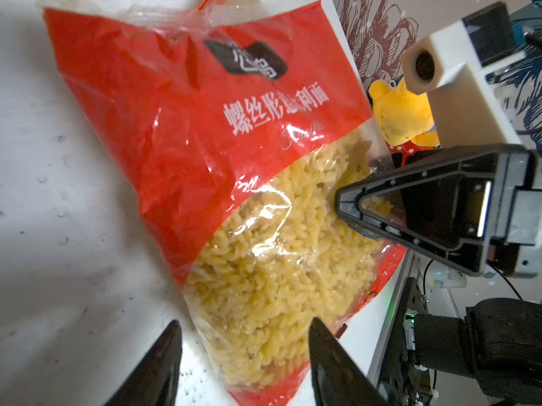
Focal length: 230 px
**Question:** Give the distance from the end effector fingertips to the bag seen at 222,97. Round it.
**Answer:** 9cm.

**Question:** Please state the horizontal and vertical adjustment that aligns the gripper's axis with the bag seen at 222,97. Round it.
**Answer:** Left 1cm, up 8cm.

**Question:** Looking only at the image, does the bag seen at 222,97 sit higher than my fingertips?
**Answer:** Yes.

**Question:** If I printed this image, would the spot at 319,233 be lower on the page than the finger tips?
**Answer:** No.

